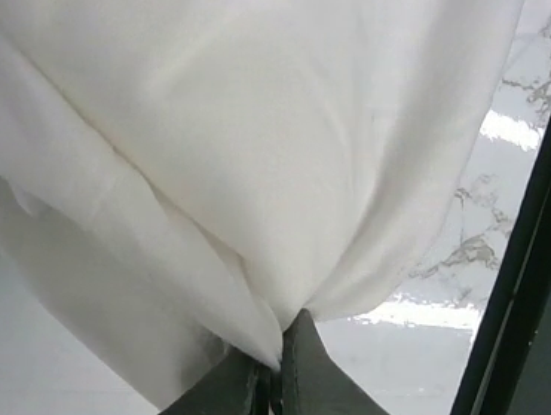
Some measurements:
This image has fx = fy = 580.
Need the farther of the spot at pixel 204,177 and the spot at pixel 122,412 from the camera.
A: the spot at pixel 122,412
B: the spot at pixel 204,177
A: the spot at pixel 122,412
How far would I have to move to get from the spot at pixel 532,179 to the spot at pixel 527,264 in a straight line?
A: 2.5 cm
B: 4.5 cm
B: 4.5 cm
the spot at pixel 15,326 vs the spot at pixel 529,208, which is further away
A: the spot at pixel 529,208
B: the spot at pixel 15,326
A: the spot at pixel 529,208
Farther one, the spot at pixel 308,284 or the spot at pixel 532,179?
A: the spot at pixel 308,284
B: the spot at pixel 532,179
B: the spot at pixel 532,179
